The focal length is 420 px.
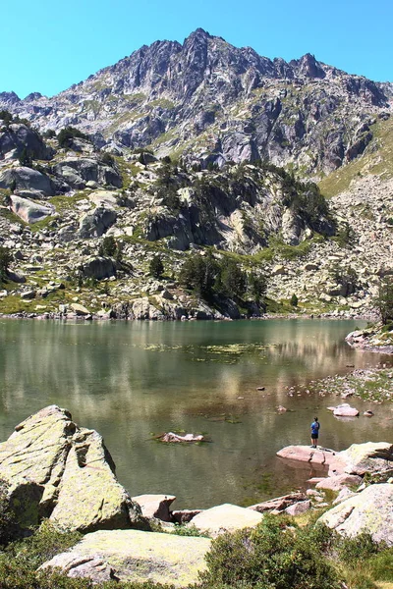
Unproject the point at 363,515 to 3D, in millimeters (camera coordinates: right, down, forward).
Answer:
(5309, 7064, 13359)

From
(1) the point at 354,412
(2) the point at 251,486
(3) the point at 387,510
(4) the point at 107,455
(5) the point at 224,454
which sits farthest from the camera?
(1) the point at 354,412

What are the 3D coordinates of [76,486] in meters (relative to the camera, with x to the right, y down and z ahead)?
(-4.22, 6.74, 14.70)

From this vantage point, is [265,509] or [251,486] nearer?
[265,509]

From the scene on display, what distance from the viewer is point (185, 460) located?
27359mm

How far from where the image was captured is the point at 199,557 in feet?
35.8

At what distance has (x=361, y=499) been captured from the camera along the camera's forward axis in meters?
14.4

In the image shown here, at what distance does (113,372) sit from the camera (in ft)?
182

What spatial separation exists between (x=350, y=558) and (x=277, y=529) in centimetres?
239

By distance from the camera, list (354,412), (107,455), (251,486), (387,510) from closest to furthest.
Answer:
(387,510)
(107,455)
(251,486)
(354,412)

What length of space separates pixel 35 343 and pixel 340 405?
188 ft

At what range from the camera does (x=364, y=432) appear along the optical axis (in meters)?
34.0

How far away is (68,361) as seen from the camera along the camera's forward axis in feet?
202

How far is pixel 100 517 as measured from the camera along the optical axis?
42.5ft

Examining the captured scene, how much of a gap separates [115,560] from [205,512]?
863 cm

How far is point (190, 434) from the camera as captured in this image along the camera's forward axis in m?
32.2

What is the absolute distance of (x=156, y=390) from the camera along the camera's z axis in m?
46.8

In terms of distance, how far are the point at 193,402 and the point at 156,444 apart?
11.9 meters

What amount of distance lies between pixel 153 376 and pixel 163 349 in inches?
876

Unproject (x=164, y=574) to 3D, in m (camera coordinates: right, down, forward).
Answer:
(-0.77, 6.74, 10.07)

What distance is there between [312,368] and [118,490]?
173 feet

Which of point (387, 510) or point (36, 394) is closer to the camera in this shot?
point (387, 510)
